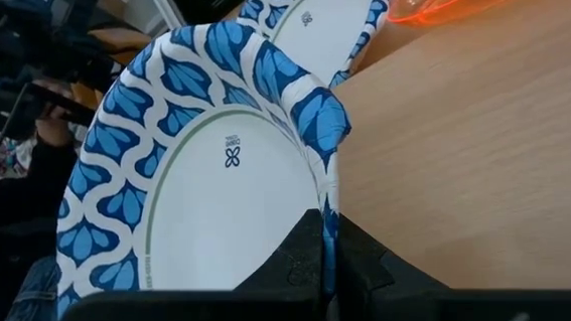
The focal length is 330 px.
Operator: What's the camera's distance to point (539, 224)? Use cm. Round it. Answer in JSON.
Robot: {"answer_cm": 12}
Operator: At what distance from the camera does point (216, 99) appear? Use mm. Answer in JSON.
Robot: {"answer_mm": 169}
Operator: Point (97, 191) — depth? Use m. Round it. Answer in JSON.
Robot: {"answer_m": 0.18}
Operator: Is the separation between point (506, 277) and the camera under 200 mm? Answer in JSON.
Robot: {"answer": true}
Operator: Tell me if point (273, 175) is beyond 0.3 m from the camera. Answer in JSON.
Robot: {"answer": false}
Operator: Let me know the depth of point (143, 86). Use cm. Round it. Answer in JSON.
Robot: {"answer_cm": 17}
